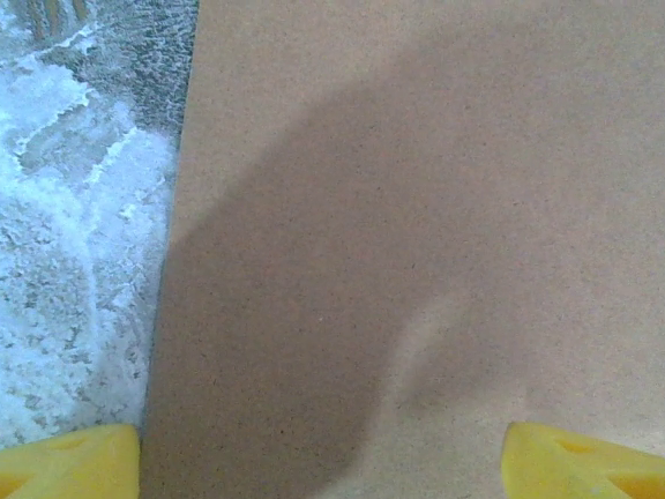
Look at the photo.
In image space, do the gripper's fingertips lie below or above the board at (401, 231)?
Below
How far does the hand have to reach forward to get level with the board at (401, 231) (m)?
About 0.04 m
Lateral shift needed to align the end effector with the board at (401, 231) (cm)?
2 cm right
